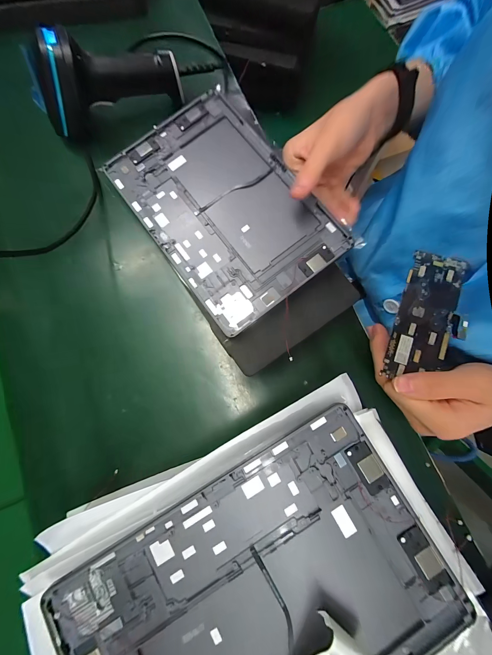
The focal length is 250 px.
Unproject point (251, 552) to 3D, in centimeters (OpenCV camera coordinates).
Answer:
(0.4, 16.4, 18.2)

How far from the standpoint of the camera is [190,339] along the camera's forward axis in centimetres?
28.1

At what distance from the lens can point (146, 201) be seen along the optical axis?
284 mm

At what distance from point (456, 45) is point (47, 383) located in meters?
0.564

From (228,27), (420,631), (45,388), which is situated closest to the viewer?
(420,631)

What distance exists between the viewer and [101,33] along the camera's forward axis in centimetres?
37.0

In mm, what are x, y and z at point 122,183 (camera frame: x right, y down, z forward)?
(-144, -170, 289)

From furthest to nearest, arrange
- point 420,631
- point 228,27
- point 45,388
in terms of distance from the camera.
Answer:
point 228,27 → point 45,388 → point 420,631

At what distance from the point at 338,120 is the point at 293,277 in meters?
0.160

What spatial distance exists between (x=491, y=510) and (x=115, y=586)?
2.216ft

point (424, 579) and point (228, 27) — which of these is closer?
point (424, 579)

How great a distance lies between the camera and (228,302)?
0.261 m

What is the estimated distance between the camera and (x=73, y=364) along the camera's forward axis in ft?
0.903

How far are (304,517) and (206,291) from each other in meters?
0.217

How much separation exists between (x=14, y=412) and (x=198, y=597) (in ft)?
0.831

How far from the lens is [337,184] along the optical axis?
0.286m

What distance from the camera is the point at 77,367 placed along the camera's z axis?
0.903 ft

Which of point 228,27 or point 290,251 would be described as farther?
point 228,27

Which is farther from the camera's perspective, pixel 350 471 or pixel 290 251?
pixel 290 251

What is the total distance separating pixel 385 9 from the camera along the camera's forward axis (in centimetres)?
82.8

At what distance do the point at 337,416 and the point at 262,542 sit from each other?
0.109 m

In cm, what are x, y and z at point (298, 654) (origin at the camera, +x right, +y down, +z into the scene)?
(3.6, 22.1, 16.9)

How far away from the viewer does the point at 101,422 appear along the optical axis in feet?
0.869
